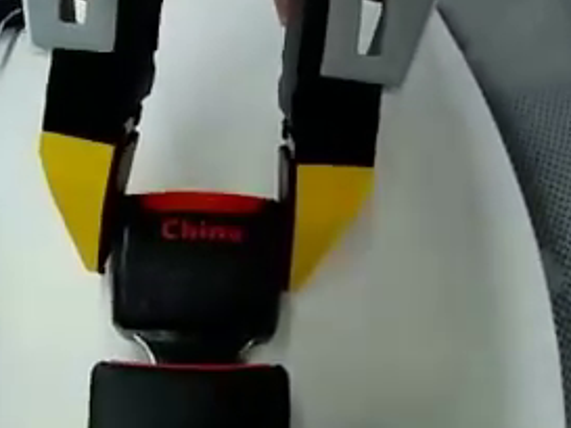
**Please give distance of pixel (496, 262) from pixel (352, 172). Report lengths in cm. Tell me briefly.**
9.3 cm or so.

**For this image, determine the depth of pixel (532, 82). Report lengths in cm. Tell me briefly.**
Roughly 22.9 cm from the viewpoint.

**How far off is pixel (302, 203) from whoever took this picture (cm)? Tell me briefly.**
Estimated at 11.7 cm.

